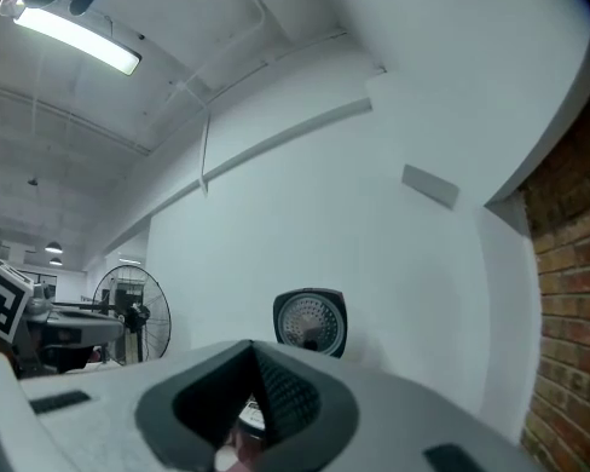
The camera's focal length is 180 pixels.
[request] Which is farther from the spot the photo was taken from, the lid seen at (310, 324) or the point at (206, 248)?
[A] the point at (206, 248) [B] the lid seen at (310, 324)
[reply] [A] the point at (206, 248)
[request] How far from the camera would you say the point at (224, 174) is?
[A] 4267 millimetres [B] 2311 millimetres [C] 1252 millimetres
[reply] [C] 1252 millimetres
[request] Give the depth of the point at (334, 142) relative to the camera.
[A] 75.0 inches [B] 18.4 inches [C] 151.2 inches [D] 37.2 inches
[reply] [D] 37.2 inches
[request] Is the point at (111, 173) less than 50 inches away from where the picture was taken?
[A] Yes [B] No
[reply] [B] No
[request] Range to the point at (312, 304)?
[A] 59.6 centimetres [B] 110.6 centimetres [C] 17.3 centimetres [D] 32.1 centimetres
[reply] [A] 59.6 centimetres
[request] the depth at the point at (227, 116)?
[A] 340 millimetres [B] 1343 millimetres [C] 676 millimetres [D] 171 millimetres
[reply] [B] 1343 millimetres
